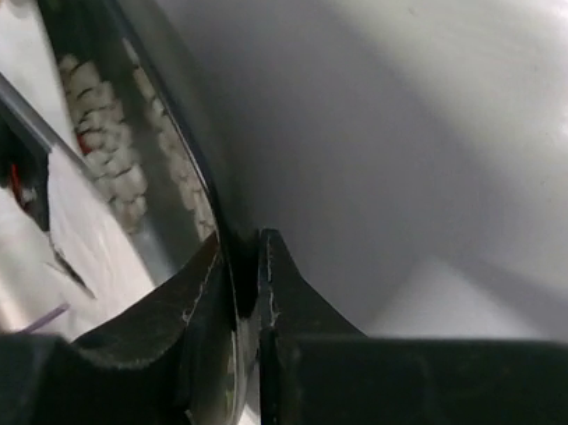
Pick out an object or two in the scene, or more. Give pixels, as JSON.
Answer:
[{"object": "plate", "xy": [137, 106]}]

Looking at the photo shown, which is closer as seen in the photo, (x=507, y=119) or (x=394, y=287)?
(x=507, y=119)

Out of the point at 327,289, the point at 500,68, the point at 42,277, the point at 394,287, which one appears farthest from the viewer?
the point at 42,277

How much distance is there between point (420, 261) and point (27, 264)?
0.520 meters

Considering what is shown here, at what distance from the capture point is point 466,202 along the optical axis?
0.146m

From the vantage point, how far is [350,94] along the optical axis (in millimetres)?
167

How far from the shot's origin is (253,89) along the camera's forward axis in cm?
20.3

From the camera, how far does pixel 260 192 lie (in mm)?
216

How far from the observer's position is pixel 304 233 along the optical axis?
20.1 centimetres

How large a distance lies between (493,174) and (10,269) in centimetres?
64.0

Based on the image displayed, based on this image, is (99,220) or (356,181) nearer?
(356,181)

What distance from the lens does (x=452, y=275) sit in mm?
156

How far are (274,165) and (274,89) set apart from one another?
0.093 ft

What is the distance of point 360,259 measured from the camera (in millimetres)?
183

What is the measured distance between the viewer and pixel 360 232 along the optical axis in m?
0.179

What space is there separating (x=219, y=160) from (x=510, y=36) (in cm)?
7.3

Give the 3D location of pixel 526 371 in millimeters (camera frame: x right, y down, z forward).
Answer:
(14, 9, 34)

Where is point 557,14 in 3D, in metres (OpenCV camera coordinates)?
(0.059, -0.043, 0.116)
